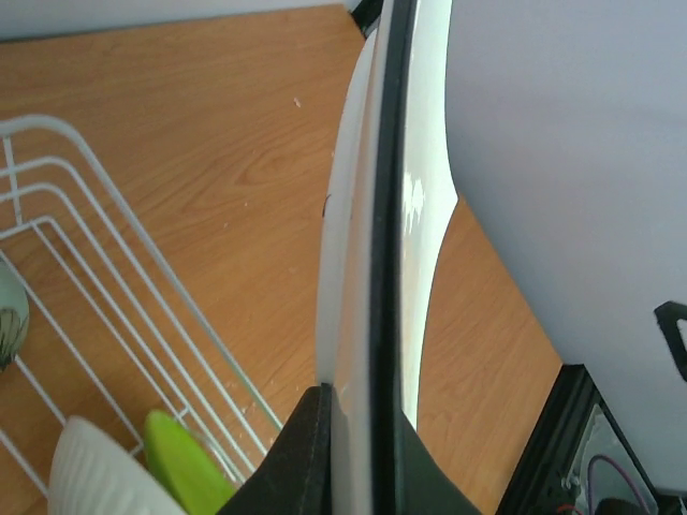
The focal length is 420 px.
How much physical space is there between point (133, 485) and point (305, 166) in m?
0.403

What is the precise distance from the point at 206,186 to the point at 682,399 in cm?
78.6

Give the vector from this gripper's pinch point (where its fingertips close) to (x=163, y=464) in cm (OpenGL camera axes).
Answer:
(-11.4, -9.6, -17.0)

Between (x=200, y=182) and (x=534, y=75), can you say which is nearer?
(x=200, y=182)

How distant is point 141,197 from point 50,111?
103mm

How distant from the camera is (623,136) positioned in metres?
0.566

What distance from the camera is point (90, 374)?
0.321 meters

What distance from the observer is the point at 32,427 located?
0.294 m

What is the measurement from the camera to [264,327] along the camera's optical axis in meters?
0.419

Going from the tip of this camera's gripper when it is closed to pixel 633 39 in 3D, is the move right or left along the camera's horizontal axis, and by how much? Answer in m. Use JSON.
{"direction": "right", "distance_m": 0.363}

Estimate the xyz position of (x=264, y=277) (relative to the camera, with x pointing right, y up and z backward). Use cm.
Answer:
(-7.8, -1.9, -43.6)

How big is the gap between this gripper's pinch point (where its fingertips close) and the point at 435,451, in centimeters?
46.2

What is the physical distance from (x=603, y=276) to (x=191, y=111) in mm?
644

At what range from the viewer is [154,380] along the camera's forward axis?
1.136ft

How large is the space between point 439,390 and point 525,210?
1.143 ft

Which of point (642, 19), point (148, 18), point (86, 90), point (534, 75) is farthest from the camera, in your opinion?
point (534, 75)

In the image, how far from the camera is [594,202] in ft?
2.049

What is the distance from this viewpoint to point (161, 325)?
0.364 m

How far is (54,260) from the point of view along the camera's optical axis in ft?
1.088

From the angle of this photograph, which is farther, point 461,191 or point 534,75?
point 461,191

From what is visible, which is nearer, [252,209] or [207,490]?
[207,490]

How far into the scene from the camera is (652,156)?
0.554 metres

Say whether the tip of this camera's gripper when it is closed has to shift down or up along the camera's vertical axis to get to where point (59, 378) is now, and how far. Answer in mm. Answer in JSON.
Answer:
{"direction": "down", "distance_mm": 55}

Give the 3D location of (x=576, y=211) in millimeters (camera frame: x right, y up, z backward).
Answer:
(367, 73, -646)

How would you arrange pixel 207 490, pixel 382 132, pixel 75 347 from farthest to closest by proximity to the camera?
pixel 75 347, pixel 207 490, pixel 382 132

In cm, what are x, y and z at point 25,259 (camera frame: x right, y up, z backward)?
(-24.3, 0.0, -32.1)

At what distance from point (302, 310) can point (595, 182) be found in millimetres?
477
